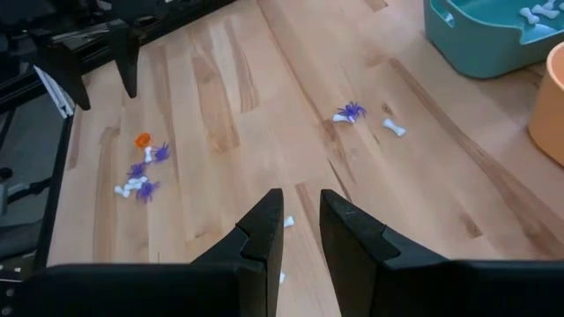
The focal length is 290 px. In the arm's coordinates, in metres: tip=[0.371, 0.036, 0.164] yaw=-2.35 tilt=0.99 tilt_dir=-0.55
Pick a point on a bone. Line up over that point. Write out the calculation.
Bone: pixel (394, 129)
Where the gripper would land: (357, 284)
Gap right in the picture ≈ 0.060 m
Gap up in the picture ≈ 0.150 m
Picture right, in the arm's axes = (cos(yaw), sin(yaw)) = (cos(-2.35), sin(-2.35)) = (-0.703, -0.711)
Picture up, in the arm's axes = (-sin(yaw), cos(yaw)) = (0.711, -0.703)
Move = gap right × picture right + gap up × picture up = 0.060 × (-0.703, -0.711) + 0.150 × (0.711, -0.703) = (0.064, -0.148) m
New position = tip + move = (0.371, 0.036) + (0.064, -0.148) = (0.435, -0.112) m
Length of the move = √(0.064² + (-0.148)²) = 0.161 m
Lined up before the move (within 0.02 m)? 0.161 ≥ 0.02, so no
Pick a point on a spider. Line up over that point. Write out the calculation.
Spider: pixel (350, 112)
Where the gripper would land: (357, 284)
Gap right in the picture ≈ 0.019 m (as if seen from straight overhead; perspective puts the point's pixel left of the landing spot)
Gap up in the picture ≈ 0.183 m
Picture right, in the arm's axes = (cos(yaw), sin(yaw)) = (cos(-2.35), sin(-2.35)) = (-0.703, -0.711)
Picture up, in the arm's axes = (-sin(yaw), cos(yaw)) = (0.711, -0.703)
Move = gap right × picture right + gap up × picture up = 0.019 × (-0.703, -0.711) + 0.183 × (0.711, -0.703) = (0.117, -0.142) m
New position = tip + move = (0.371, 0.036) + (0.117, -0.142) = (0.488, -0.106) m
Length of the move = √(0.117² + (-0.142)²) = 0.184 m
Lined up before the move (within 0.02 m)? 0.184 ≥ 0.02, so no
